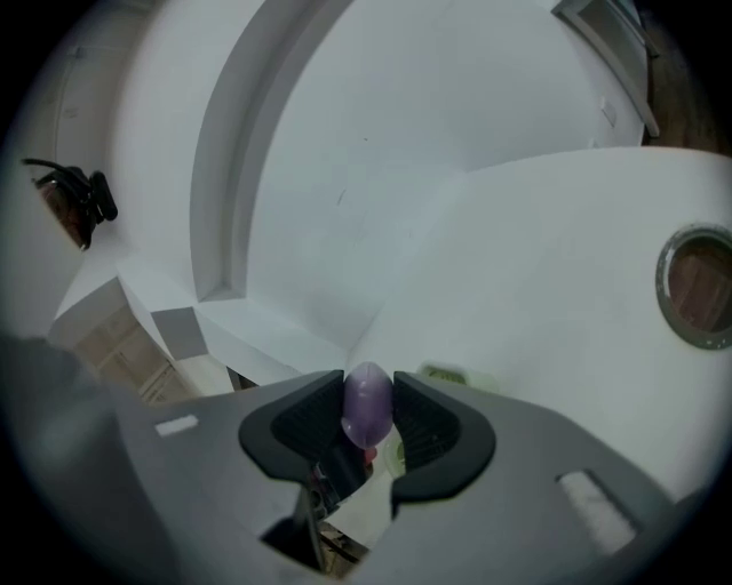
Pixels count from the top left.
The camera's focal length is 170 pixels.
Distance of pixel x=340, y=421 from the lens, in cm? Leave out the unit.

9.9

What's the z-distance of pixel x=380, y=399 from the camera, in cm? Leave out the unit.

9.6

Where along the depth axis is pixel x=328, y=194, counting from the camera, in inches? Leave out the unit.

18.6

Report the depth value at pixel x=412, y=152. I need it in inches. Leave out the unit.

15.2

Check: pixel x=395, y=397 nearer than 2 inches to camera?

no

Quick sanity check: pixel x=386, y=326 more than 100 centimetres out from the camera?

no

